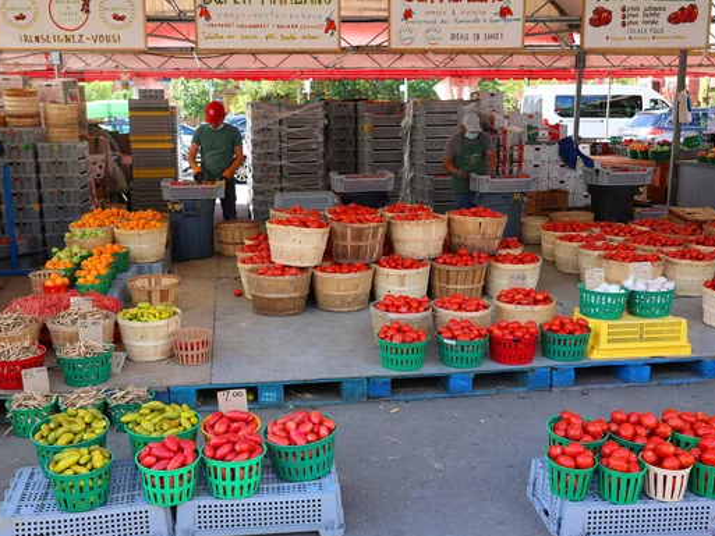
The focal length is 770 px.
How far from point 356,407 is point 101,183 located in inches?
420

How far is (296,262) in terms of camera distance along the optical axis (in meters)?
7.82

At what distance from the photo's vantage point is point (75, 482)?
3.93 m

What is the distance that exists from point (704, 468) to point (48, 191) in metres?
10.2

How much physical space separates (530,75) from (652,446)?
907 inches

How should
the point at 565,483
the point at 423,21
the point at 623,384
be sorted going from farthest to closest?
the point at 423,21, the point at 623,384, the point at 565,483

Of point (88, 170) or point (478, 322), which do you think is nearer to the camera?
point (478, 322)

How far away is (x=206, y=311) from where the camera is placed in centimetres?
809

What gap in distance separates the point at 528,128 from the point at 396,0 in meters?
5.39

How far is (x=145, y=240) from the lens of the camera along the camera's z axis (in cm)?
888

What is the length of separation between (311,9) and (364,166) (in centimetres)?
602

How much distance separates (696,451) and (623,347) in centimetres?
252

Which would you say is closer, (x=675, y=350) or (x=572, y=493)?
(x=572, y=493)

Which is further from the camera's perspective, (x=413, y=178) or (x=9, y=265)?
(x=413, y=178)

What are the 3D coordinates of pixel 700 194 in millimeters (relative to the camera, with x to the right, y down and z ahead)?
(6431, -1386, 14403)

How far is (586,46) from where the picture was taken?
432 inches

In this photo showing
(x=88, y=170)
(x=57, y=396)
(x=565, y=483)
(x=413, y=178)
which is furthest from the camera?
(x=413, y=178)

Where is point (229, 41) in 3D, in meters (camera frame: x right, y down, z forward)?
(-1.70, -3.01, 10.09)

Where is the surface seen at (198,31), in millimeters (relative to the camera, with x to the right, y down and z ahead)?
(-2094, -3122, 10046)

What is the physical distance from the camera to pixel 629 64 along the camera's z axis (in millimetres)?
24572

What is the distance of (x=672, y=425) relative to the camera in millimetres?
4483

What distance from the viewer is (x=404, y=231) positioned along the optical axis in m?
8.14

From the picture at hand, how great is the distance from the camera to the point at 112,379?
5995 mm
